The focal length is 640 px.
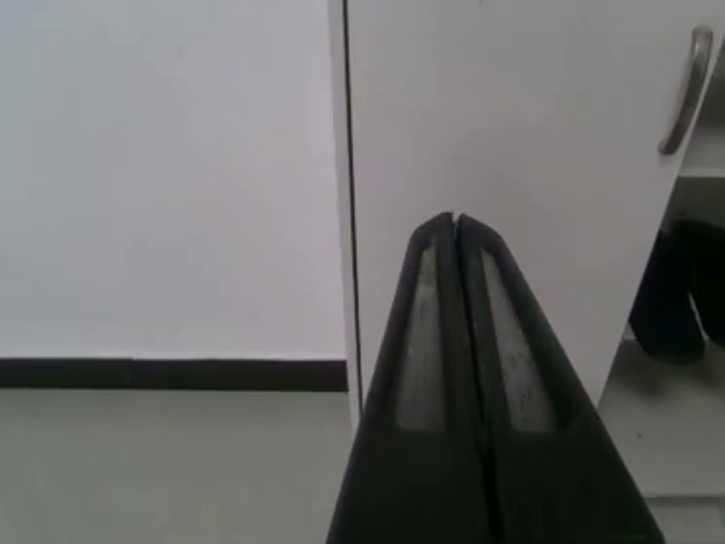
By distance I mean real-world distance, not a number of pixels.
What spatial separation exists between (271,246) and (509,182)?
1.551 ft

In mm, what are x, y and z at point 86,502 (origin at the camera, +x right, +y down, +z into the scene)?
(-396, 330, 950)

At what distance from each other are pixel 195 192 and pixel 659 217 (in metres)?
0.56

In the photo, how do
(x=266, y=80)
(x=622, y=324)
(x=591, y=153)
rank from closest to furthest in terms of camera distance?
(x=591, y=153)
(x=622, y=324)
(x=266, y=80)

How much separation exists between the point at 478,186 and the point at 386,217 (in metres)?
0.07

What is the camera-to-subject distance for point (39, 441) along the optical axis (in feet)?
3.36

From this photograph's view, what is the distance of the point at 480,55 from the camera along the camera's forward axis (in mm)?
415

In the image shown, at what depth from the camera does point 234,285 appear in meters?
0.94

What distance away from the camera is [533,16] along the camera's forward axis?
1.307 feet

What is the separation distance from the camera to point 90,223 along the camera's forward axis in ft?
2.87

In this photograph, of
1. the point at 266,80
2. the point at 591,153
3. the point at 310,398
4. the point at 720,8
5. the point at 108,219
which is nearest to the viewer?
the point at 720,8

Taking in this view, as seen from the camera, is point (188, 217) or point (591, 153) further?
point (188, 217)

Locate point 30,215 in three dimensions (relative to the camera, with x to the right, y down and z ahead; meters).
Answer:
(-0.436, -0.075, 0.869)

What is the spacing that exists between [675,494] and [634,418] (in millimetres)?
114

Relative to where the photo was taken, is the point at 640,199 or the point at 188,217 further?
the point at 188,217

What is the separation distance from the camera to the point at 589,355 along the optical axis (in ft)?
2.00

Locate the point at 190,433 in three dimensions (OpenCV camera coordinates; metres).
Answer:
(-0.268, 0.251, 1.020)

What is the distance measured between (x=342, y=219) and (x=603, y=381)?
329mm

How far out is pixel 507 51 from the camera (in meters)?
0.41

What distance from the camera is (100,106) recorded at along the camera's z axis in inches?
30.08

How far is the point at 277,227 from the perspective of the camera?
0.86 meters

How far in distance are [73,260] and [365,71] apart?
0.65 m

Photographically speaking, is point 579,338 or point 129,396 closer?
point 579,338
